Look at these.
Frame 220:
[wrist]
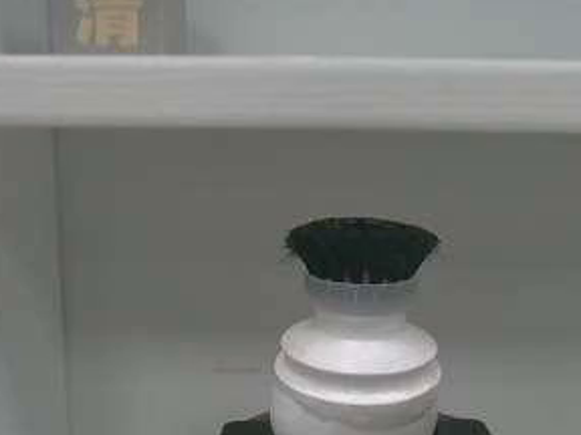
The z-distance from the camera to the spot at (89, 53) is 22 cm.
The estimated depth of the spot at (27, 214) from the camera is 26 cm.
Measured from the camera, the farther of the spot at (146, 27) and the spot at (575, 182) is the spot at (575, 182).
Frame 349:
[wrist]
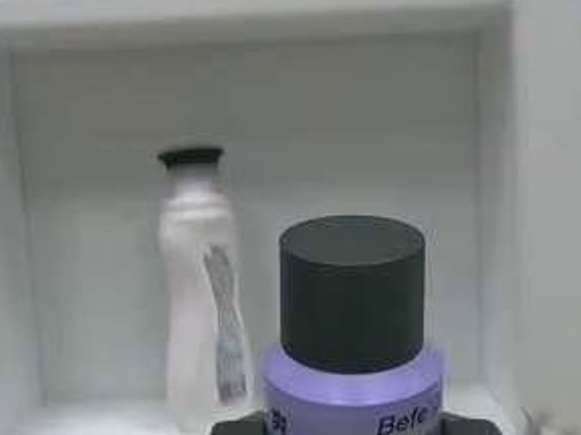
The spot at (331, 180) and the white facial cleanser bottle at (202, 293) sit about 11 cm from each other.
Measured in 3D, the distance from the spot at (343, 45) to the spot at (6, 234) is 21 cm.
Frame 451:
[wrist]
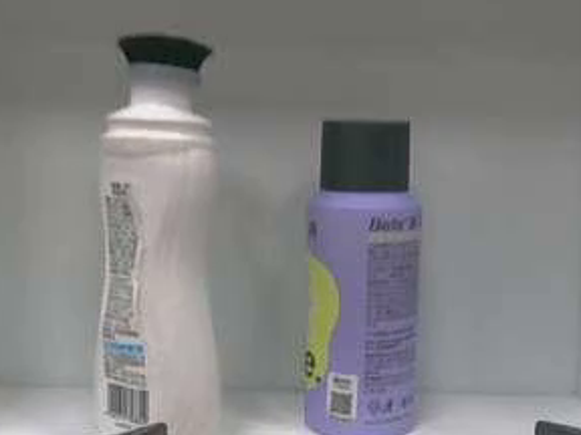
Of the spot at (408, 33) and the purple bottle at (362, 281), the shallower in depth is the purple bottle at (362, 281).
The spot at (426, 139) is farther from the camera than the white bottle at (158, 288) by 7 cm.
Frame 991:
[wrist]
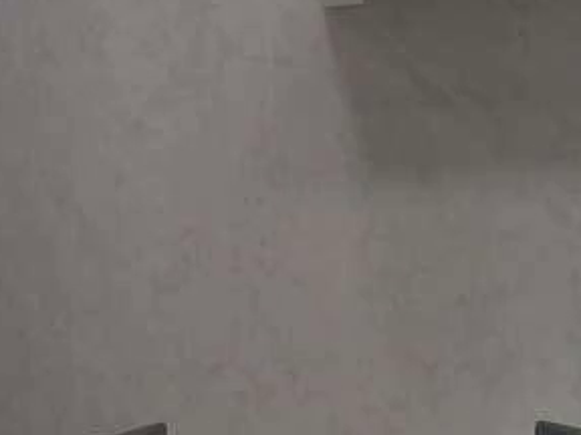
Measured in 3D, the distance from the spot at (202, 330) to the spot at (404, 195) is 20 cm.
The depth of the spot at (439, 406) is 59 cm.
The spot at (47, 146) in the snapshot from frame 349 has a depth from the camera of 46 cm.
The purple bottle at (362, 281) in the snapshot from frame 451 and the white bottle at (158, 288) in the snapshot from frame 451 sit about 7 cm from each other.
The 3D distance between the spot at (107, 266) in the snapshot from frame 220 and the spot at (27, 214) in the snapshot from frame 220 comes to 4 cm.
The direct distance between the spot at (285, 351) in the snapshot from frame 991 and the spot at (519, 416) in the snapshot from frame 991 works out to 18 cm.
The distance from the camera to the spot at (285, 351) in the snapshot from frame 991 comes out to 62 cm.
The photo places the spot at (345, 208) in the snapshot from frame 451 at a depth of 29 cm.
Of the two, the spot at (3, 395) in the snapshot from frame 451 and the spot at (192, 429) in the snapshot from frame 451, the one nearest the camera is the spot at (192, 429) in the snapshot from frame 451.
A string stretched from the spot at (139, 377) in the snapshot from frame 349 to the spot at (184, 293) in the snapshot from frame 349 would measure 10 cm.
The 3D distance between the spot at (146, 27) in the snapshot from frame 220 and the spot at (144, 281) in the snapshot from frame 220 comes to 11 cm.
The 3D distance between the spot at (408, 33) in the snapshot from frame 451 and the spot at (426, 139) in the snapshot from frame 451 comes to 5 cm.
